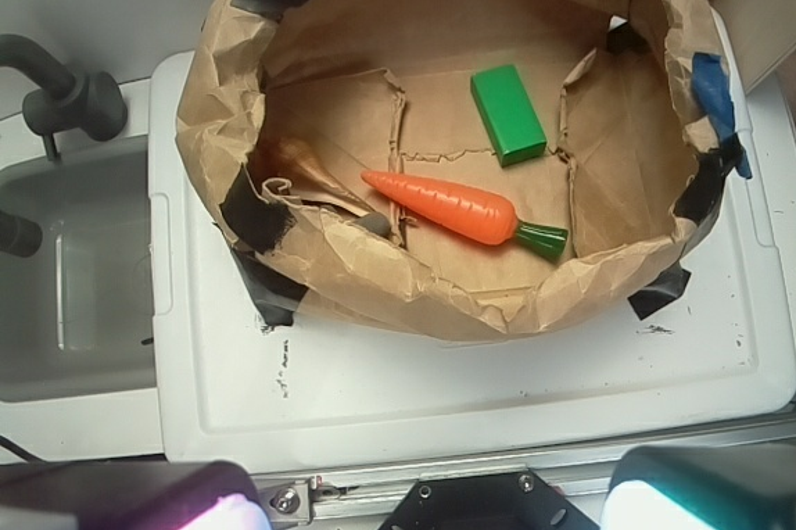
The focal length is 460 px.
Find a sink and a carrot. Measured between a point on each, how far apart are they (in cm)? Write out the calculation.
Sink: at (70, 294), depth ~ 32.8 cm
Carrot: at (458, 210), depth ~ 27.2 cm
Difference across the image ~ 29.0 cm
Depth difference = 32.8 - 27.2 = 5.6 cm
Straight-line distance = sqrt(difference across the image**2 + depth difference**2) = sqrt(29.0**2 + 5.6**2) = 29.5 cm
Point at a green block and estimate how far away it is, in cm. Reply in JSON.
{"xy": [505, 113], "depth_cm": 28.6}
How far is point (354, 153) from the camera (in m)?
0.303
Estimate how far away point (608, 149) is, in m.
0.294
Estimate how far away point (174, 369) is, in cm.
29.7
